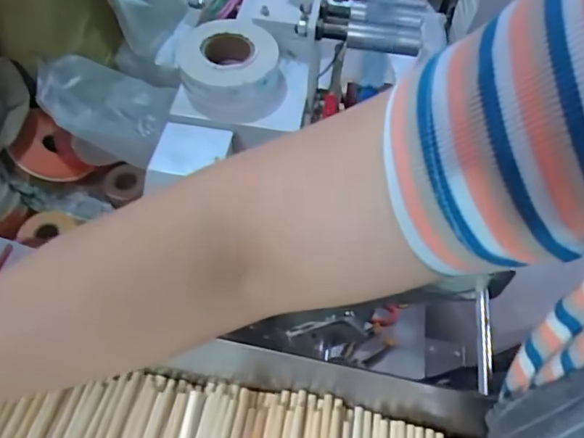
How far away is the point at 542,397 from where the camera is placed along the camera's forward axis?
0.183 metres

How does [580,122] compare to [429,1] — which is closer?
[580,122]

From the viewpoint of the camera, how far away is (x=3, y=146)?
167.8 cm

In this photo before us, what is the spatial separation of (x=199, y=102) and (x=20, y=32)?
117.0 centimetres

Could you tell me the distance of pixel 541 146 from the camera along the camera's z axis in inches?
5.79

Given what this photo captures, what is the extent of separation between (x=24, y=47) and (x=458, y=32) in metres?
1.652

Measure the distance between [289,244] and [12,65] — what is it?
1.841m

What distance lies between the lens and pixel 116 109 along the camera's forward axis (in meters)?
1.734

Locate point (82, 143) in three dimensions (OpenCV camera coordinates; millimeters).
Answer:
(-701, -253, 1666)

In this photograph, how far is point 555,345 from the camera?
7.51 inches

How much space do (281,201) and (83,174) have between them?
1702 millimetres

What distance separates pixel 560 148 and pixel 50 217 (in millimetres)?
1803

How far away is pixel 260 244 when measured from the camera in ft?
0.705

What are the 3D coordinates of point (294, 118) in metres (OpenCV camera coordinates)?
(0.005, -0.172, 0.855)

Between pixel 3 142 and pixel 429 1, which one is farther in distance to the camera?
pixel 429 1

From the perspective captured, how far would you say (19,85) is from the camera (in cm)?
172.3

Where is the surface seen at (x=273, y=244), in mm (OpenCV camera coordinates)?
(-8, 11, 215)

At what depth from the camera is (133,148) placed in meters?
1.667

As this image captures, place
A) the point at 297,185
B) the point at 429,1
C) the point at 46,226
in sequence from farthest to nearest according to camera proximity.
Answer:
the point at 429,1 → the point at 46,226 → the point at 297,185

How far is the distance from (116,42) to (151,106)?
280 mm

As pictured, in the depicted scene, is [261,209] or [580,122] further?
[261,209]

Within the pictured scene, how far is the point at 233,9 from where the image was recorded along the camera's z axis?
0.904 meters

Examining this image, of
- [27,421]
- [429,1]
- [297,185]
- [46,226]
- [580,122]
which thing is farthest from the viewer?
[429,1]
